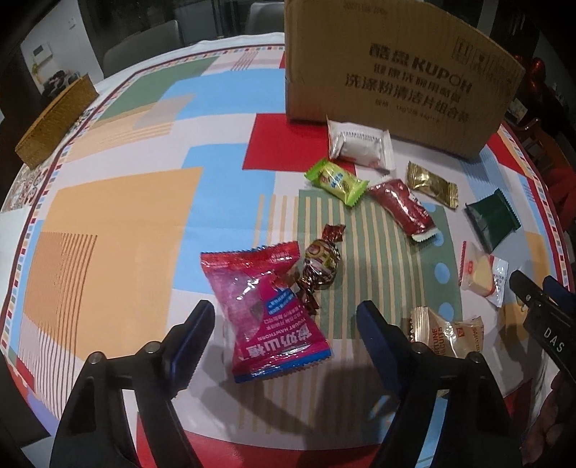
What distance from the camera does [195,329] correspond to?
0.279 feet

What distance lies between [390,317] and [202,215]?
0.152 metres

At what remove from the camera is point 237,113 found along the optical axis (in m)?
0.212

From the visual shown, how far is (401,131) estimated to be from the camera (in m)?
0.181

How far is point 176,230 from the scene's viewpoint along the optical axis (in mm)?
155

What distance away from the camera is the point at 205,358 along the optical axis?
0.119 meters

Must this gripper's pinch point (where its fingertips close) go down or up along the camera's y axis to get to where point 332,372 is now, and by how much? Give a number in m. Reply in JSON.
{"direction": "down", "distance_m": 0.042}

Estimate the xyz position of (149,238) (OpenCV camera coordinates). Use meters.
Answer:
(-0.108, -0.005, 0.153)

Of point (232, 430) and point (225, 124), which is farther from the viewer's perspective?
point (225, 124)

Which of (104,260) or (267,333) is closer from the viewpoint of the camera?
(267,333)

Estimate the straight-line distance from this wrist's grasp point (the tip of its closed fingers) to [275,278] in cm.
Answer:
2.7

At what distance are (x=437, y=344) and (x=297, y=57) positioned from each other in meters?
0.224

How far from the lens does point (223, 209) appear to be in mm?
161

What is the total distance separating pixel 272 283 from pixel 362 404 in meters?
0.097

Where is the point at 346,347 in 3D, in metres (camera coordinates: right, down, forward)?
(0.038, 0.063, 0.122)

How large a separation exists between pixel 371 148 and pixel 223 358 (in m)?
0.189

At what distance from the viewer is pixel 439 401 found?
9.8 centimetres

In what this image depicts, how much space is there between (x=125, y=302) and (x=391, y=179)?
0.747 feet

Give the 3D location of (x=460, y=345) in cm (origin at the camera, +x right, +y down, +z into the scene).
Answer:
(9.8, 5.6, 8.5)

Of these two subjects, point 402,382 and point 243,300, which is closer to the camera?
point 402,382

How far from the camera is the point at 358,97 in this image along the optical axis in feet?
0.522

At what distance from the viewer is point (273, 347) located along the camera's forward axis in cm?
10.8

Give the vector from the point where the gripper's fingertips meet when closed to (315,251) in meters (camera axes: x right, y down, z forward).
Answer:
(0.018, -0.031, 0.001)

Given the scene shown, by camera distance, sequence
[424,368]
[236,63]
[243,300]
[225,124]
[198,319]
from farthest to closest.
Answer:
[236,63], [225,124], [243,300], [198,319], [424,368]

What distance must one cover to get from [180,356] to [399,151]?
0.239 metres

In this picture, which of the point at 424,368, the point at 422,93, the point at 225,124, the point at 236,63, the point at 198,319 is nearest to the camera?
the point at 424,368

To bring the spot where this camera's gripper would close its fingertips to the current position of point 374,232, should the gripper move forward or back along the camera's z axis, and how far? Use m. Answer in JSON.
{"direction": "forward", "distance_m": 0.022}
